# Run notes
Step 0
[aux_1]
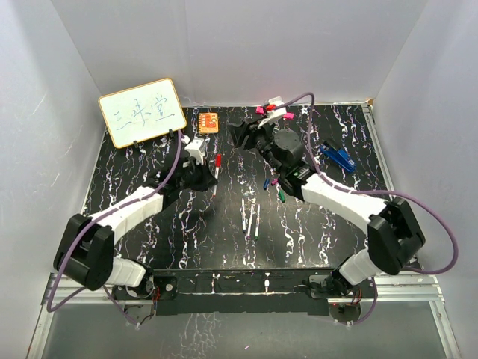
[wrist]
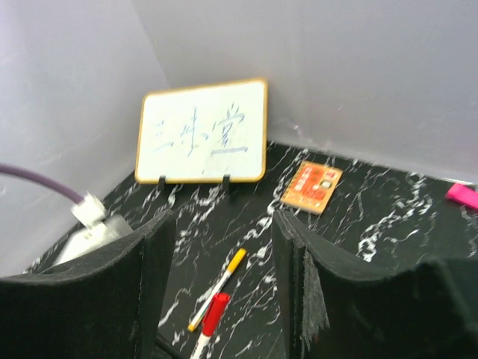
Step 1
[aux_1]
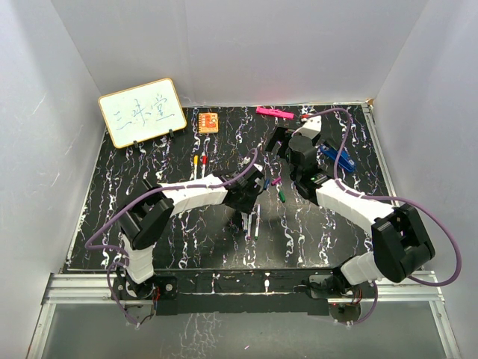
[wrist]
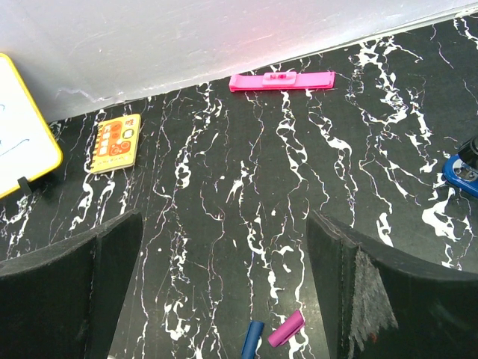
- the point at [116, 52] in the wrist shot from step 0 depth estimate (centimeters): 65.6
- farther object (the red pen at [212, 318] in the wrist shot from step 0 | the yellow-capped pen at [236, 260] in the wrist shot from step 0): yellow-capped pen
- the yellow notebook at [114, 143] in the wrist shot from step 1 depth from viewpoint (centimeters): 48.6
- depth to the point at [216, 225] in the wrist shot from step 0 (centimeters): 54.3
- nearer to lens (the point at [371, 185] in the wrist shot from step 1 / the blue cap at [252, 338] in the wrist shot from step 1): blue cap at [252, 338] in the wrist shot from step 1
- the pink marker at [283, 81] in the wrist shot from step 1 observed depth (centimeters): 43.8
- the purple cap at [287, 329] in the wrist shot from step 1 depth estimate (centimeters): 28.6
